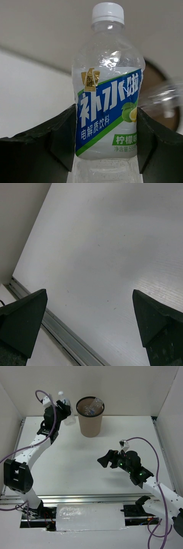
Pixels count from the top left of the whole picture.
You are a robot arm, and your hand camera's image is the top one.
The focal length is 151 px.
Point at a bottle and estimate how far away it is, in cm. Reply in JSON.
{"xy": [107, 102], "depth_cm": 11.2}
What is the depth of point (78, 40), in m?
0.398
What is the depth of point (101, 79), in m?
0.114
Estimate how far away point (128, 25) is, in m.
0.367
